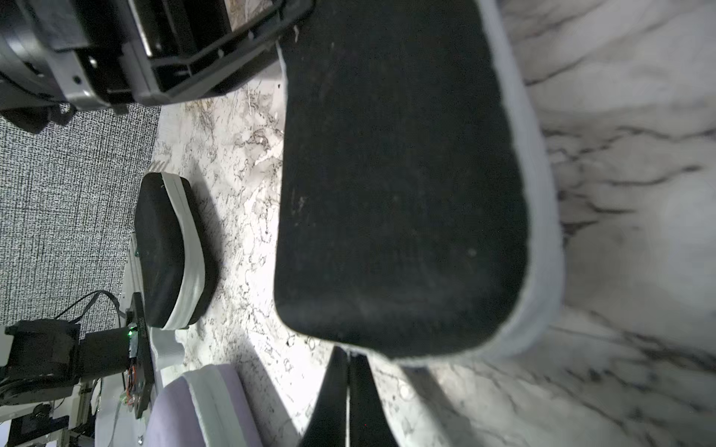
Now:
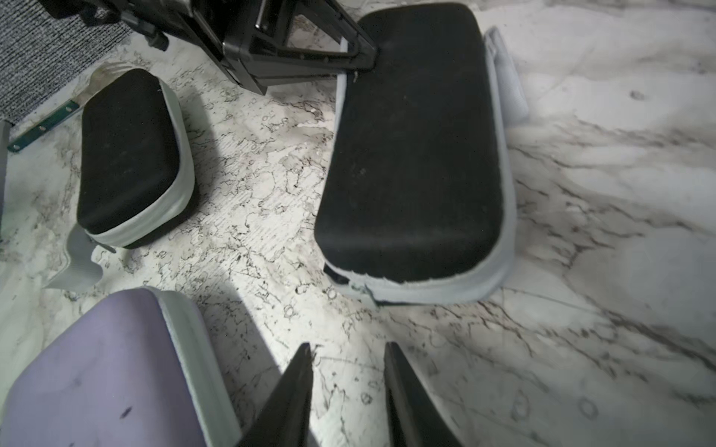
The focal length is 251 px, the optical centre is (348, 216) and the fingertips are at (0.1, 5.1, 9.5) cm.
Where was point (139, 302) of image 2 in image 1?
[175, 395]
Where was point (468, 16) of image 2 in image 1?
out of view
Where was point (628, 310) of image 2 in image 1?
[674, 328]
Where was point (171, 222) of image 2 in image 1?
[203, 298]
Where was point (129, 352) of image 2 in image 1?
[170, 445]
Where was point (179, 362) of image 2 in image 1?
[204, 443]
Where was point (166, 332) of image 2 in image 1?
[195, 417]
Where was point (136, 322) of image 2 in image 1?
[172, 415]
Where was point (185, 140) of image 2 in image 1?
[189, 224]
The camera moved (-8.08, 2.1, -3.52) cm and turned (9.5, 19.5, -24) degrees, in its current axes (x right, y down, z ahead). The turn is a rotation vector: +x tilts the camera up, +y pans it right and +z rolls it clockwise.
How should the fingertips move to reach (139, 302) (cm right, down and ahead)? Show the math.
Match in image 1: (175, 395)
Lens distortion: small
Corrected for the turn = (175, 395) rotated by (-9.5, -19.5, 24) degrees = (-186, 409)
Shift in x = -186 − 139 = -325 px
Pixels from centre = -186 − 348 = -534 px
Depth = (focal length × move right − pixels from centre × move ahead) ÷ shift = (251 × (-8.08) − (-534) × (-3.52)) ÷ (-325) = (-2028.08 − 1879.68) ÷ (-325) = -3907.76 ÷ (-325) = 12.0 cm
Right of the camera ≈ -10.0 cm
Down from the camera ≈ 3.8 cm
From the fingertips = (right, down, depth) − fingertips = (-10.0, 3.8, 12.0) − (0.1, 5.1, 9.5) = (-10.1, -1.3, 2.5) cm
If I closed now, would that point be between the fingertips? no
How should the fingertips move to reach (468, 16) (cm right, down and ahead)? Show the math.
Match in image 1: out of view, so can't triangulate
Estimated depth ≈ 14.7 cm
Right of the camera ≈ 7.0 cm
Down from the camera ≈ -11.0 cm
From the fingertips = (right, down, depth) − fingertips = (7.0, -11.0, 14.7) − (0.1, 5.1, 9.5) = (6.9, -16.1, 5.2) cm
If I closed now, would that point be between the fingertips? no
